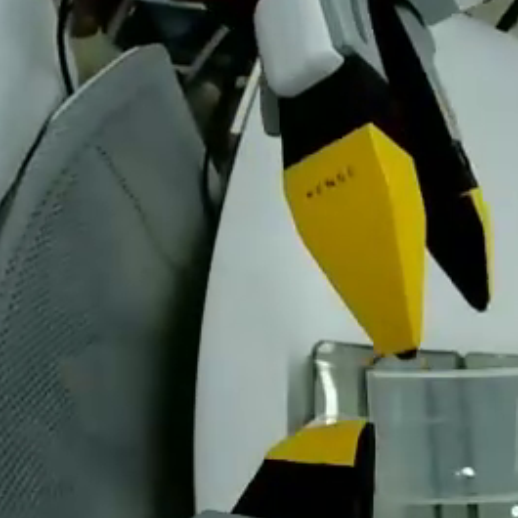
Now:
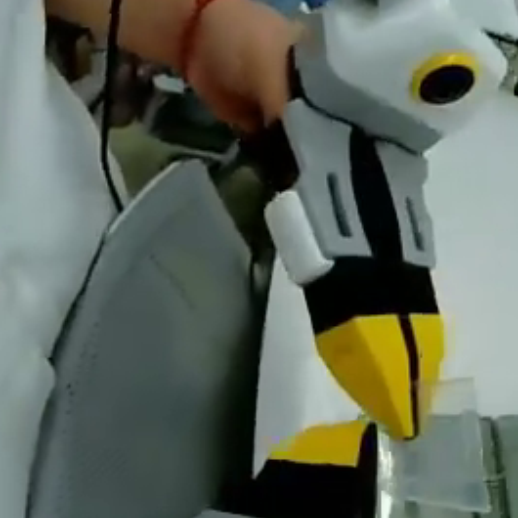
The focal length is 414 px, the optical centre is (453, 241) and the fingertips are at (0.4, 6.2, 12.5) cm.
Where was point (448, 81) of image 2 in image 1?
out of view
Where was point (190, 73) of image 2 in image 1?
out of view
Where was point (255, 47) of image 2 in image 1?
out of view
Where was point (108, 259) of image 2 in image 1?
[49, 147]
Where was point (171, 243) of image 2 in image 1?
[122, 135]
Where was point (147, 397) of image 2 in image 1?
[83, 315]
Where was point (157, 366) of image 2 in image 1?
[95, 278]
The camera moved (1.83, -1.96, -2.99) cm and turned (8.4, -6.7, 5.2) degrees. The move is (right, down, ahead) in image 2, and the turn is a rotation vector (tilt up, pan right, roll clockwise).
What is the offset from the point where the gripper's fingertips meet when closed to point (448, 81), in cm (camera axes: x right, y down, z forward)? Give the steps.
Match in image 1: out of view, so can't triangulate
Depth by eye ≈ 15.2 cm
Right of the camera ≈ -0.2 cm
Down from the camera ≈ -6.2 cm
Offset = (right, down, depth) − fingertips = (-0.2, -6.2, 15.2) − (0.4, 6.2, 12.5) = (-0.6, -12.4, 2.7) cm
If I closed now, would that point be between the fingertips? no
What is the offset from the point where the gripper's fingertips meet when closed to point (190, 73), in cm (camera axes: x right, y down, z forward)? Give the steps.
Match in image 1: out of view, so can't triangulate
Depth by eye ≈ 18.2 cm
Right of the camera ≈ -14.6 cm
Down from the camera ≈ -9.3 cm
Offset = (right, down, depth) − fingertips = (-14.6, -9.3, 18.2) − (0.4, 6.2, 12.5) = (-15.0, -15.5, 5.7) cm
If I closed now, would that point be between the fingertips? no
